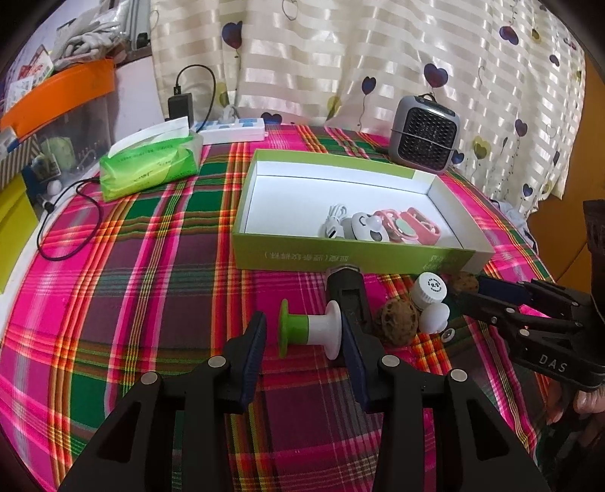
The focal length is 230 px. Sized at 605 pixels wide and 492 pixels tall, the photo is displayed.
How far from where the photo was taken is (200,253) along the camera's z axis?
0.175 meters

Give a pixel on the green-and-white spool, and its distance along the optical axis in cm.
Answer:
(314,333), 11.7 cm

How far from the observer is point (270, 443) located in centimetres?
9.2

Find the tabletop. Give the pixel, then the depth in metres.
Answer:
(151, 303), 0.138 metres

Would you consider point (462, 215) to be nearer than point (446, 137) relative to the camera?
Yes

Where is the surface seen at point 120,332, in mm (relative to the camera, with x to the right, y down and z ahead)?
(-126, 52, 118)

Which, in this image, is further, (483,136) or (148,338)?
(483,136)

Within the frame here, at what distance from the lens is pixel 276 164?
10.02 inches

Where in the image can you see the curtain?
(378, 57)

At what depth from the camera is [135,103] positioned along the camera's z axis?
32.5 centimetres

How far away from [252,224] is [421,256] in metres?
0.145

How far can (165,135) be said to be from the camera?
0.747 feet

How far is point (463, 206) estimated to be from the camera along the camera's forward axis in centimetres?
22.1

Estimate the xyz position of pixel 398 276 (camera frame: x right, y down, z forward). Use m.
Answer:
(0.080, 0.016, 0.183)

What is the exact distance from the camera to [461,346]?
0.141 metres

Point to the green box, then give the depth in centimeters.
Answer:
(340, 257), 16.4 centimeters

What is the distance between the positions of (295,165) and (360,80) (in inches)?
12.06

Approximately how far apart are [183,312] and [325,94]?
47.9cm

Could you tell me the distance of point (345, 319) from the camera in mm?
108

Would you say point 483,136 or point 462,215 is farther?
point 483,136
